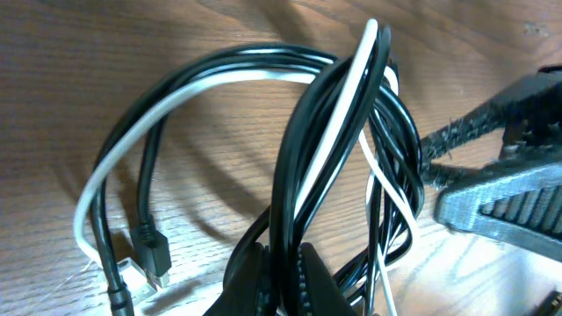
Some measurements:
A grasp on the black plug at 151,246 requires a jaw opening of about 0.015 metres.
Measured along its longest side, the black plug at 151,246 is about 0.025 metres.
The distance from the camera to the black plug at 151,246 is 0.121 metres.
